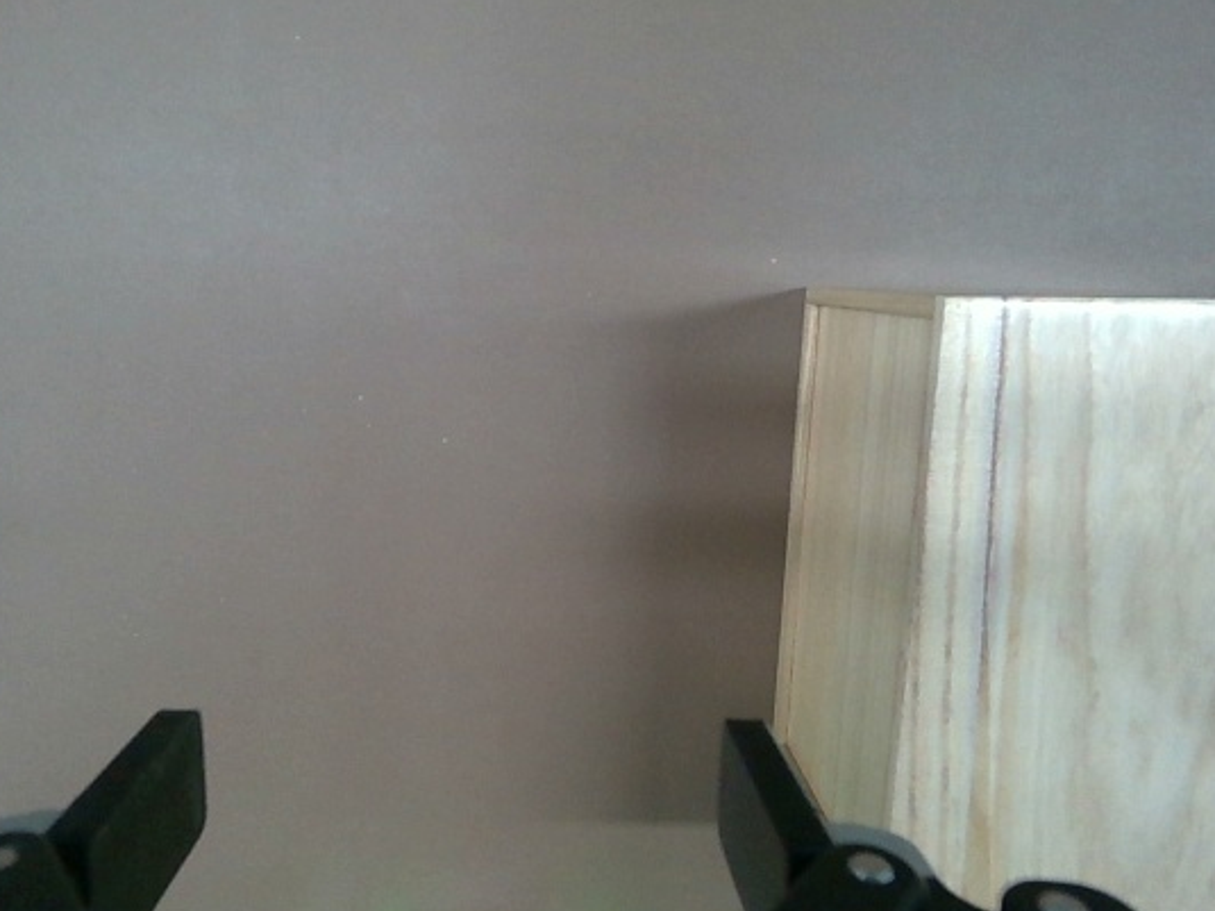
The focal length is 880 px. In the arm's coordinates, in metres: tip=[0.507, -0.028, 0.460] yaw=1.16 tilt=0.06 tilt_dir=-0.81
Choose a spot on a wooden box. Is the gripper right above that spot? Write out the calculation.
Wooden box: pixel (1007, 653)
Spot straight below the gripper: (518, 432)
Error right in the picture ~ 0.241 m
Error up in the picture ~ -0.084 m
Picture right, in the arm's axes = (cos(yaw), sin(yaw)) = (cos(1.16), sin(1.16)) = (0.399, 0.917)
Picture up, in the arm's axes = (-sin(yaw), cos(yaw)) = (-0.917, 0.399)
Move = error right * picture right + error up * picture up = 0.241 * (0.399, 0.917) + (-0.084) * (-0.917, 0.399) = (0.173, 0.187) m
Goal = tip + move = (0.507, -0.028) + (0.173, 0.187) = (0.680, 0.159) m
Length of the move = sqrt(0.173**2 + 0.187**2) = 0.255 m
Lined up (within 0.02 m)? 0.255 >= 0.02, so no
